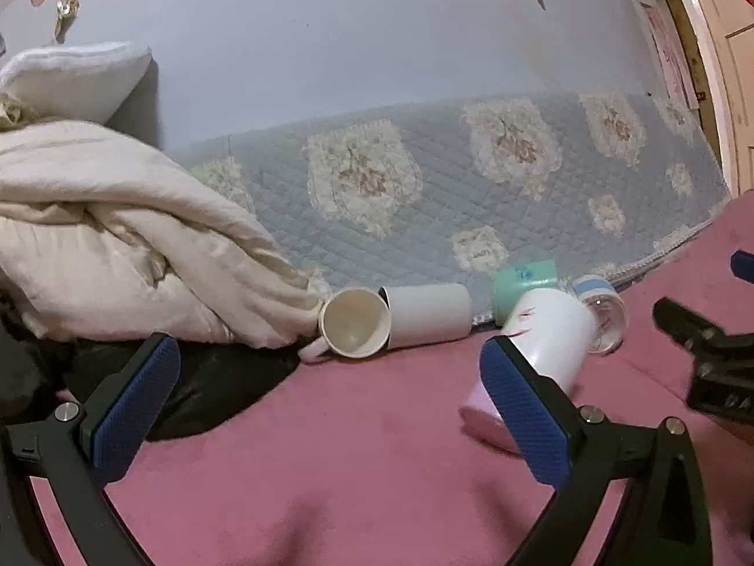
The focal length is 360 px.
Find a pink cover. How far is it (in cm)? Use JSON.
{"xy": [349, 484], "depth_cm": 19.4}
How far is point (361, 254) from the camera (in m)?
0.57
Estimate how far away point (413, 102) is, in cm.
66.3
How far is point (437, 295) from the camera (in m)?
0.41
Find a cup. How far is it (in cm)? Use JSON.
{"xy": [426, 315], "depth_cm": 40.0}
